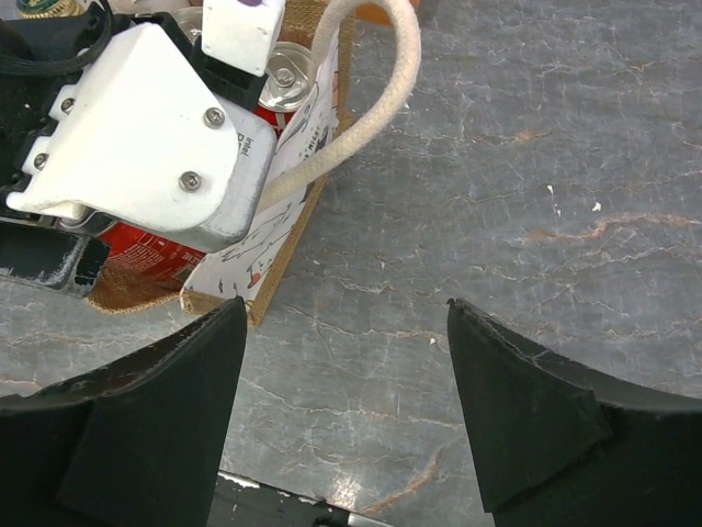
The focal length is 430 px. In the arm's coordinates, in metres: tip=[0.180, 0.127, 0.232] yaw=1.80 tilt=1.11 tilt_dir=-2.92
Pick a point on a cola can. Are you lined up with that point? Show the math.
Cola can: at (286, 90)
Going straight down, the gripper lands at: (341, 342)
Error right in the image ≈ -0.038 m
Error up in the image ≈ 0.161 m
Image right, in the arm's axes = (cos(yaw), sin(yaw)) = (cos(1.80), sin(1.80)) = (-0.227, 0.974)
Image up, in the arm's axes = (-sin(yaw), cos(yaw)) = (-0.974, -0.227)
Move = error right × image right + error up × image up = -0.038 × (-0.227, 0.974) + 0.161 × (-0.974, -0.227) = (-0.148, -0.074) m
Goal = tip + move = (0.180, 0.127) + (-0.148, -0.074) = (0.032, 0.053) m
Length of the move = √((-0.148)² + (-0.074)²) = 0.165 m
Lined up (within 0.02 m)? 0.165 ≥ 0.02, so no
